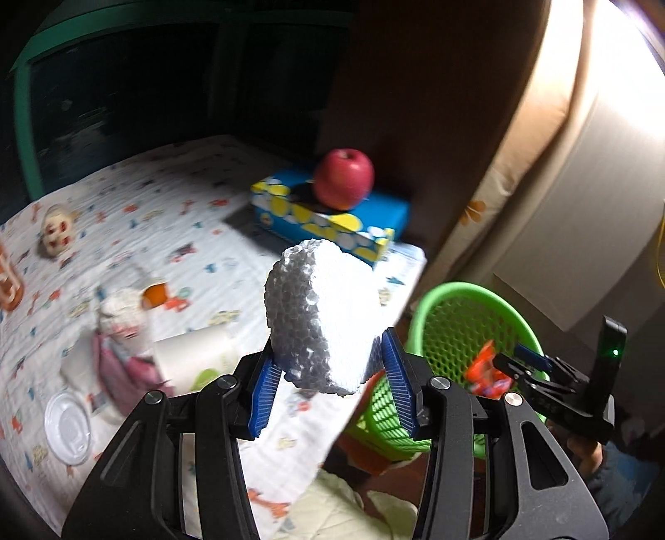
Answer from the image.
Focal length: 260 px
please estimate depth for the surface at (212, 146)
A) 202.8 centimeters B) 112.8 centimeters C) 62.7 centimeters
C

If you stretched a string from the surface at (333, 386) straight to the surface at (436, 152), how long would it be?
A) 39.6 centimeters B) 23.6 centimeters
A

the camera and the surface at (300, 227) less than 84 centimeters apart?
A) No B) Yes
B

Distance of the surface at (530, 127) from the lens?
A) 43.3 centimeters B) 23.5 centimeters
A

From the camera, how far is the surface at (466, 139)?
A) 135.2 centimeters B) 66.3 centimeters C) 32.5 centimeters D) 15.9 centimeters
C

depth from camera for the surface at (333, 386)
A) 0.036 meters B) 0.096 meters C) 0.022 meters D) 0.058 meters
B

